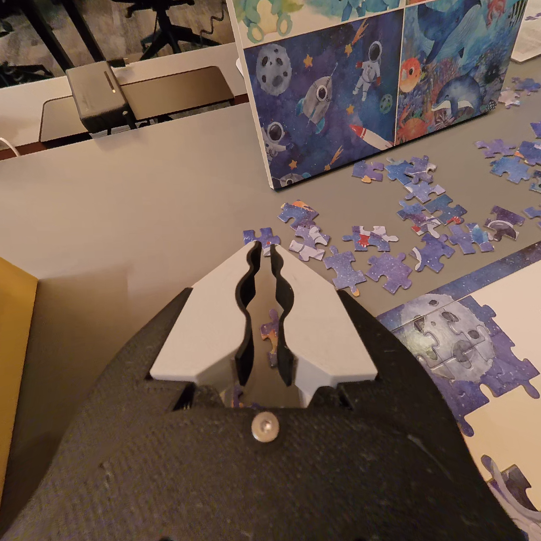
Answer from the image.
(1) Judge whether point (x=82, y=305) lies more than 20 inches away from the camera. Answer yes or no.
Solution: no
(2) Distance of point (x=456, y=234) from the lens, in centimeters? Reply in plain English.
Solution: In camera coordinates, point (x=456, y=234) has a depth of 21.4 centimeters.
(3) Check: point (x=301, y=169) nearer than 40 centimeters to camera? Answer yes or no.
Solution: yes
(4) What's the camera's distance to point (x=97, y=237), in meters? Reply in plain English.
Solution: From the viewpoint of this photo, point (x=97, y=237) is 0.223 meters away.
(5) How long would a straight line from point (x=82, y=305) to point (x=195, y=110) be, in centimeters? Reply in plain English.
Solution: The Euclidean distance from point (x=82, y=305) to point (x=195, y=110) measures 28.4 centimeters.
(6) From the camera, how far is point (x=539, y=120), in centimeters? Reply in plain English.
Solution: From the lens, point (x=539, y=120) is about 28.0 centimeters away.
